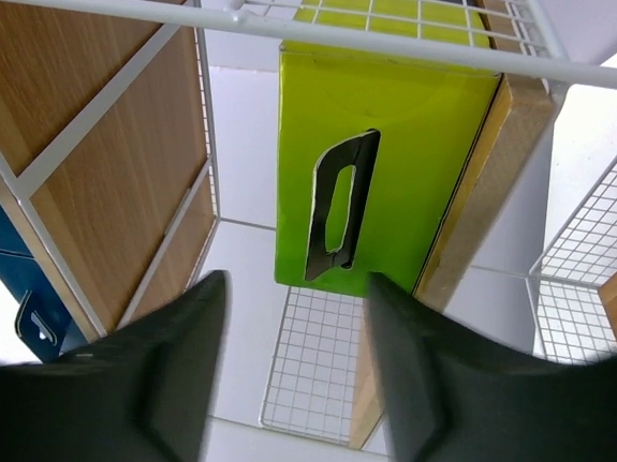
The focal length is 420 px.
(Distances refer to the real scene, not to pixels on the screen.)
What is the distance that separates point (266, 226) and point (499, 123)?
1.659ft

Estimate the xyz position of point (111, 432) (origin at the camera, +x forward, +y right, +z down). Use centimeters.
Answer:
(6.1, -2.9, 2.9)

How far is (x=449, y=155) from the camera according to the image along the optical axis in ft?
0.37

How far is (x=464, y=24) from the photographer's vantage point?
0.11 metres

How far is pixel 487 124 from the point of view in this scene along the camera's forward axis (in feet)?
0.34

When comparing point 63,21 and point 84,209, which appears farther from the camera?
point 84,209

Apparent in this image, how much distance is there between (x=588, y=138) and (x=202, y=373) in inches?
21.33

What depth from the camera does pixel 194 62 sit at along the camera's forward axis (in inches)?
11.87

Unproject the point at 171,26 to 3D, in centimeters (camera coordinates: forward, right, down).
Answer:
(24.9, -8.3, -12.4)

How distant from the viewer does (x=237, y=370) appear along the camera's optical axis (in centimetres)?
58.8

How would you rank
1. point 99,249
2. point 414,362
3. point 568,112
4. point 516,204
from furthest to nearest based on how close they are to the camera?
point 516,204 → point 568,112 → point 99,249 → point 414,362

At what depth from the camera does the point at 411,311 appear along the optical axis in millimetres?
102

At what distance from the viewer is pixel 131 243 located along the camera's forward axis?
0.838ft

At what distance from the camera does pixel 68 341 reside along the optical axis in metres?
0.25

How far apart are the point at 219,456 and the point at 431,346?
57.7 centimetres

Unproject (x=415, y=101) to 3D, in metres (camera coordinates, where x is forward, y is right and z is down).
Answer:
(0.103, 0.026, -0.032)

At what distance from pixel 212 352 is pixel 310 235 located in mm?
47

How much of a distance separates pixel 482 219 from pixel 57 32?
0.548 feet

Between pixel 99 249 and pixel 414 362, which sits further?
pixel 99 249

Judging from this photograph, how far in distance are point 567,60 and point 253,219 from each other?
21.28 inches

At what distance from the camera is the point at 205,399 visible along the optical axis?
0.12m

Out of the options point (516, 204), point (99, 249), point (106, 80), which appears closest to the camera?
point (106, 80)
